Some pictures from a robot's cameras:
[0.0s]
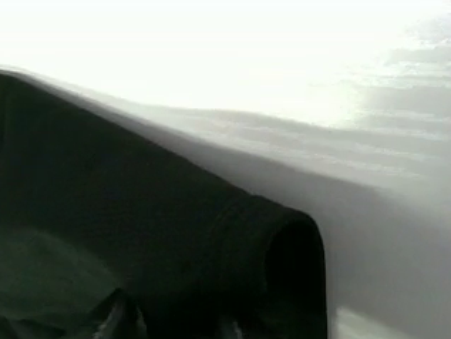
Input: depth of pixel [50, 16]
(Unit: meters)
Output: about 0.167 meters
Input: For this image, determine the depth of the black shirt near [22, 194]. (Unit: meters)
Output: about 0.187 meters
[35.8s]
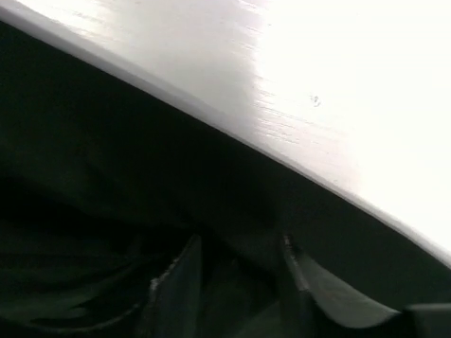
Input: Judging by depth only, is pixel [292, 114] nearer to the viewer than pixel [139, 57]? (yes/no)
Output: no
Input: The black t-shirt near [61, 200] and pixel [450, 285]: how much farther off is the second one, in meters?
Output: about 0.088 meters
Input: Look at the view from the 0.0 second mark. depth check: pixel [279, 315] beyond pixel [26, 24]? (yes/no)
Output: no
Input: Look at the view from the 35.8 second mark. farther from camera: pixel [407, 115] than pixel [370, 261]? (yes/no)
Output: no
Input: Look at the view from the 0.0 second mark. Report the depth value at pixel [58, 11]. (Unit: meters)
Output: about 0.164 meters
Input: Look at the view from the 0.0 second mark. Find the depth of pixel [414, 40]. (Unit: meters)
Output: about 0.108 meters
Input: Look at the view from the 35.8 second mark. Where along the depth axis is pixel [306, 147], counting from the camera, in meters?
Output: about 0.140 meters
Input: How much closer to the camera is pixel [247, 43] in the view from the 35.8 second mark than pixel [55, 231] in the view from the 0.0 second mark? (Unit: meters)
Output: 0.060 meters
